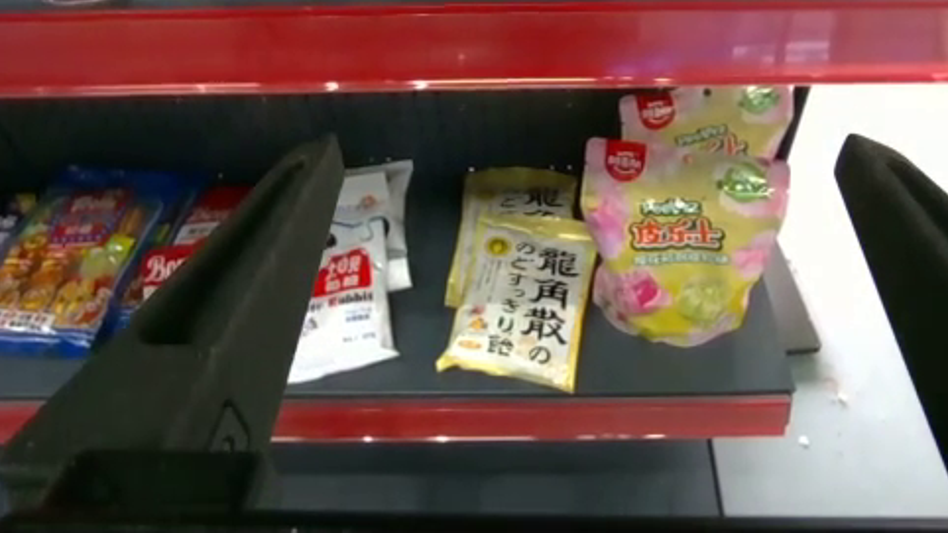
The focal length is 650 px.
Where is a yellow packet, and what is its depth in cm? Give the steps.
Position in the image: (520, 315)
Endpoints: (467, 288), (585, 308)
Apparent size = √((585 − 467)² + (308 − 288)²) = 120 px
Actual size ≈ 12.1 cm
Depth = focal length × actual size ÷ apparent size = 650 × 12.1 ÷ 120 = 65.5 cm
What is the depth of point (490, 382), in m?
0.608
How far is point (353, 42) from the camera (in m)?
0.306
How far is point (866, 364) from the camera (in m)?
1.172
